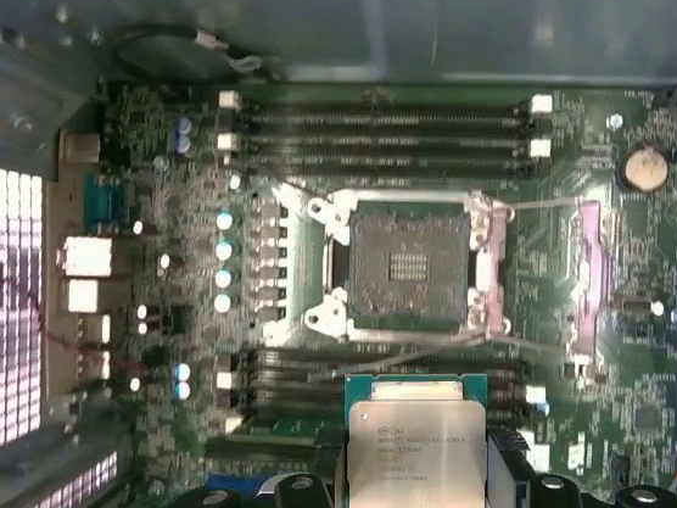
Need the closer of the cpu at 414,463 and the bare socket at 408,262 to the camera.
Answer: cpu
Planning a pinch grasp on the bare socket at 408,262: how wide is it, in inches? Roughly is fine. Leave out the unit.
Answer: 2
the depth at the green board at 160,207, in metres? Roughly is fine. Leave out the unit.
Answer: 0.25
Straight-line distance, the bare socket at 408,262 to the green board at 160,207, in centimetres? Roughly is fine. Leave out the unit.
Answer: 13
